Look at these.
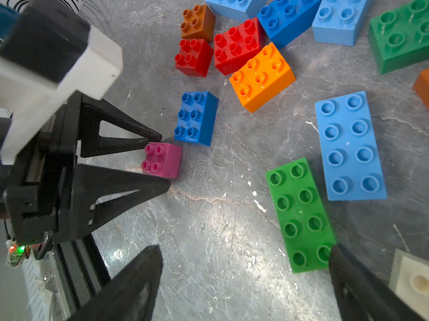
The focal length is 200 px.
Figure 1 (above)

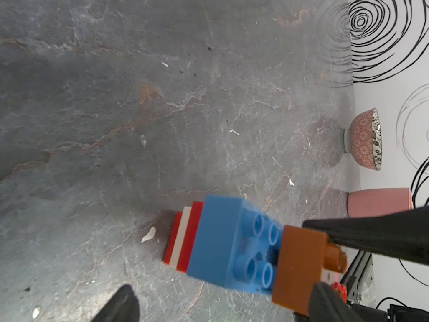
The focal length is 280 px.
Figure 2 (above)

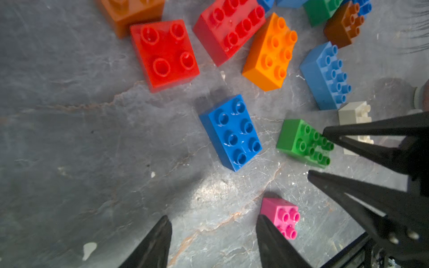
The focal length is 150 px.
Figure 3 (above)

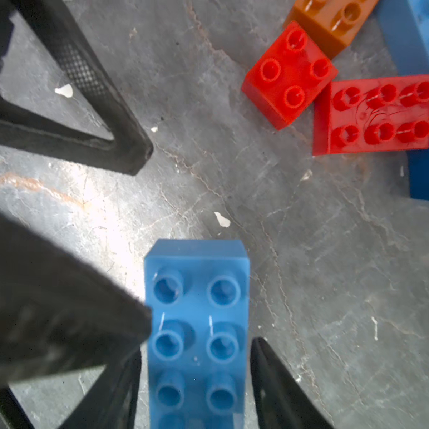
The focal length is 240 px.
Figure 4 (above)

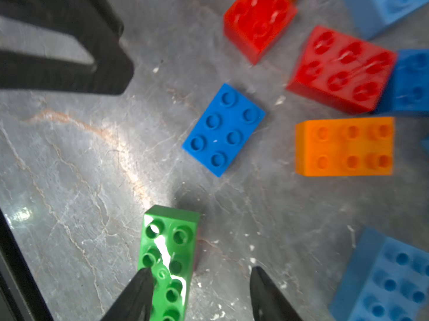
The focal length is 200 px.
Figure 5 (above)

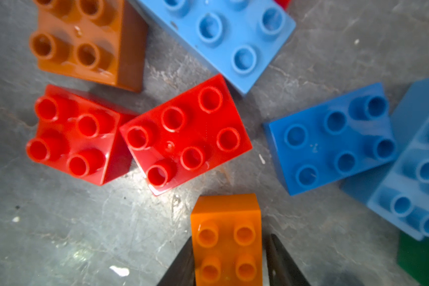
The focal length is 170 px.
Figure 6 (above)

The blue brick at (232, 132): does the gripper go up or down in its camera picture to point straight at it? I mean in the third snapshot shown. up
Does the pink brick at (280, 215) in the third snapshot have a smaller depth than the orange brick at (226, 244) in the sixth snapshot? no
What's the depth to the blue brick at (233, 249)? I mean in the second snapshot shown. 11.0 centimetres
